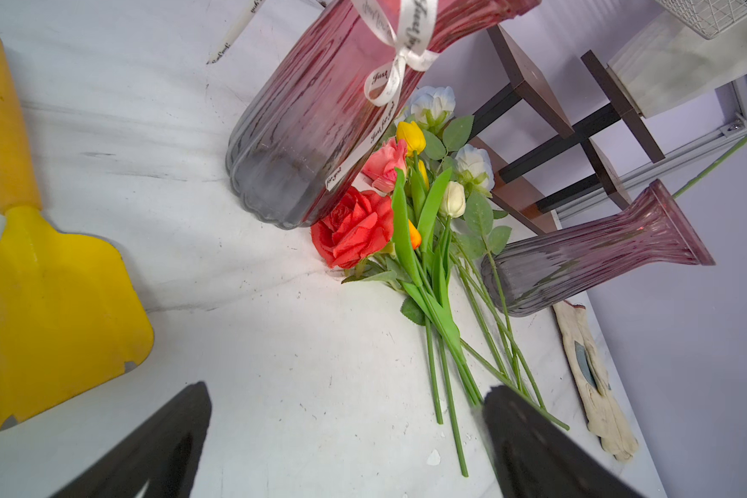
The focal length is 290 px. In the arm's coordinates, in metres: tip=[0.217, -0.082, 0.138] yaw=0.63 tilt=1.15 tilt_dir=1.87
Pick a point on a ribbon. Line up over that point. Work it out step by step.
Ribbon: at (410, 41)
Going straight down, the gripper lands at: (232, 419)
Gap right in the image ≈ -0.002 m
Gap up in the image ≈ 0.136 m
Image right, in the arm's axes = (cos(yaw), sin(yaw)) = (cos(0.63), sin(0.63)) = (0.808, 0.589)
Image up, in the arm's axes = (-sin(yaw), cos(yaw)) = (-0.589, 0.808)
Move = gap right · image right + gap up · image up = -0.002 · (0.808, 0.589) + 0.136 · (-0.589, 0.808) = (-0.082, 0.109) m
Goal = tip + move = (0.217, -0.082) + (-0.082, 0.109) = (0.135, 0.027) m
Distance to move = √((-0.082)² + 0.109²) = 0.136 m
Lined up to begin with (within 0.02 m)? 0.136 ≥ 0.02, so no
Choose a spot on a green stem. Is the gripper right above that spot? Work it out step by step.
Green stem: at (430, 341)
Going straight down, the gripper lands at: (232, 419)
Gap right in the image ≈ 0.188 m
Gap up in the image ≈ 0.071 m
Image right, in the arm's axes = (cos(yaw), sin(yaw)) = (cos(0.63), sin(0.63)) = (0.808, 0.589)
Image up, in the arm's axes = (-sin(yaw), cos(yaw)) = (-0.589, 0.808)
Move = gap right · image right + gap up · image up = 0.188 · (0.808, 0.589) + 0.071 · (-0.589, 0.808) = (0.110, 0.168) m
Goal = tip + move = (0.217, -0.082) + (0.110, 0.168) = (0.327, 0.086) m
Distance to move = √(0.110² + 0.168²) = 0.201 m
Lined up (within 0.02 m)? 0.201 ≥ 0.02, so no
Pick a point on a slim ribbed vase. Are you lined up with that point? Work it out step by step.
Slim ribbed vase: at (551, 266)
Going straight down, the gripper lands at: (232, 419)
Gap right in the image ≈ 0.344 m
Gap up in the image ≈ 0.165 m
Image right, in the arm's axes = (cos(yaw), sin(yaw)) = (cos(0.63), sin(0.63)) = (0.808, 0.589)
Image up, in the arm's axes = (-sin(yaw), cos(yaw)) = (-0.589, 0.808)
Move = gap right · image right + gap up · image up = 0.344 · (0.808, 0.589) + 0.165 · (-0.589, 0.808) = (0.181, 0.336) m
Goal = tip + move = (0.217, -0.082) + (0.181, 0.336) = (0.398, 0.254) m
Distance to move = √(0.181² + 0.336²) = 0.382 m
Lined up (within 0.02 m)? 0.382 ≥ 0.02, so no
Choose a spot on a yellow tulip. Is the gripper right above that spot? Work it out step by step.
Yellow tulip: at (410, 131)
Going straight down, the gripper lands at: (232, 419)
Gap right in the image ≈ 0.141 m
Gap up in the image ≈ 0.302 m
Image right, in the arm's axes = (cos(yaw), sin(yaw)) = (cos(0.63), sin(0.63)) = (0.808, 0.589)
Image up, in the arm's axes = (-sin(yaw), cos(yaw)) = (-0.589, 0.808)
Move = gap right · image right + gap up · image up = 0.141 · (0.808, 0.589) + 0.302 · (-0.589, 0.808) = (-0.064, 0.327) m
Goal = tip + move = (0.217, -0.082) + (-0.064, 0.327) = (0.153, 0.245) m
Distance to move = √((-0.064)² + 0.327²) = 0.333 m
Lined up (within 0.02 m)? 0.333 ≥ 0.02, so no
